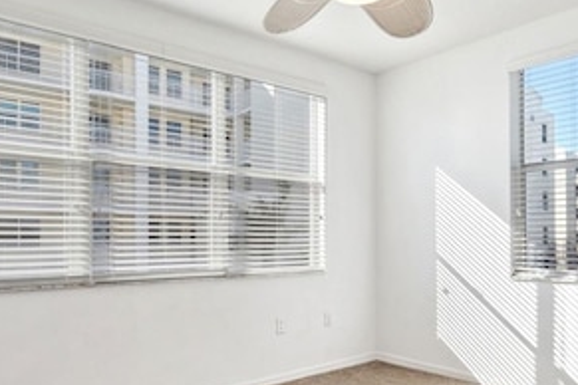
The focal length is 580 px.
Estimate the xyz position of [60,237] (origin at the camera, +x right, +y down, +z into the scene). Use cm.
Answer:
(-131, 28, 350)

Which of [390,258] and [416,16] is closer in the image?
[416,16]

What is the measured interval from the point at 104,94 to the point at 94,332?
1.45 m

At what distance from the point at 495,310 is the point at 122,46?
3138mm

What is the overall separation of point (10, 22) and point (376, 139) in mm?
2967

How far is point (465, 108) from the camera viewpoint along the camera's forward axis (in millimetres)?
4463

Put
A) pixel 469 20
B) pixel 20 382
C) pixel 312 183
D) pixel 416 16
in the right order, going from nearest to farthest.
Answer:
pixel 416 16 < pixel 20 382 < pixel 469 20 < pixel 312 183

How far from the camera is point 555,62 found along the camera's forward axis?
152 inches

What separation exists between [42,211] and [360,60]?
109 inches

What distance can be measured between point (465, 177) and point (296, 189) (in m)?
1.35

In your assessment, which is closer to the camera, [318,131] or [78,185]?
[78,185]

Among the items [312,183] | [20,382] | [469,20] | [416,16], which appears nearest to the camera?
[416,16]

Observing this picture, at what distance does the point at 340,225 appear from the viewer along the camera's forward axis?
493 centimetres

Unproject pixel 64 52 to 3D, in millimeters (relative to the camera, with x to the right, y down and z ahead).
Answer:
(-1297, -805, 3626)

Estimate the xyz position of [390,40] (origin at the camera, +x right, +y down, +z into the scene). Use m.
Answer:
(0.78, -1.13, 4.41)

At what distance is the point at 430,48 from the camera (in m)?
4.61

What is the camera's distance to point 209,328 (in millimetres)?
4033

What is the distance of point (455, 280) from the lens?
4.43m

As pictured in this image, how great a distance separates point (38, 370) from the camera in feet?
10.9

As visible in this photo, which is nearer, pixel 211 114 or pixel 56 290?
pixel 56 290

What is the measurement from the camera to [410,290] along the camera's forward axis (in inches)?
190

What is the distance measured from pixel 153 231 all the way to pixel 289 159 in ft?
4.26

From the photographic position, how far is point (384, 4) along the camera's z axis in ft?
8.55
